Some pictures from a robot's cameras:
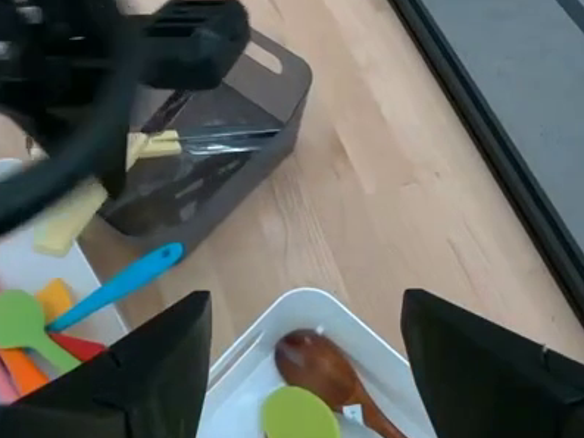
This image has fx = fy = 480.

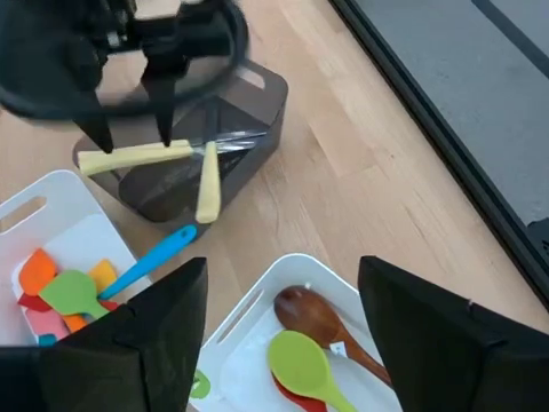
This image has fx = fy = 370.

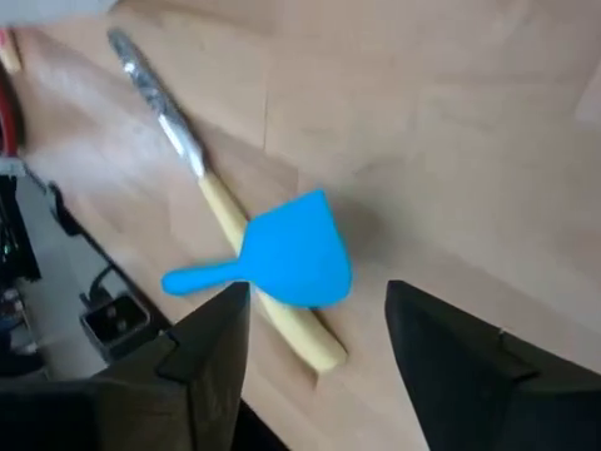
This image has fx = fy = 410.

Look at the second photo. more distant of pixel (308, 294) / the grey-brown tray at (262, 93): The grey-brown tray at (262, 93)
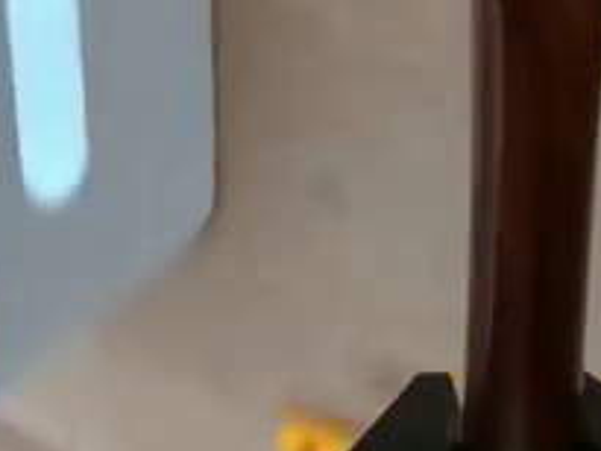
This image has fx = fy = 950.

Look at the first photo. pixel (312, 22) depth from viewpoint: 20.1in
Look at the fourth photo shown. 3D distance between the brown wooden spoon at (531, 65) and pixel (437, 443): 1.3in
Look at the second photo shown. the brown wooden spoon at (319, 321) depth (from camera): 12.6in
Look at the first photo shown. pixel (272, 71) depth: 16.2in
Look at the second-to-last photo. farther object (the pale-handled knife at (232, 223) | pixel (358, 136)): The pale-handled knife at (232, 223)
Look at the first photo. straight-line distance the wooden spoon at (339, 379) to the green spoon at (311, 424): 1.4in
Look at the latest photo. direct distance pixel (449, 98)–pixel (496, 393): 4.7in
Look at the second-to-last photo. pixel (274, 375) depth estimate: 9.6in
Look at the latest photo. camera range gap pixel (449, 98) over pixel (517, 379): 4.4in
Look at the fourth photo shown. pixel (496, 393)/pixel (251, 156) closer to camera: Pixel (496, 393)
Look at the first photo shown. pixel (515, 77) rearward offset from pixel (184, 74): 54.8in
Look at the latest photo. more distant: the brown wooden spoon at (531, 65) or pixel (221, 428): Pixel (221, 428)
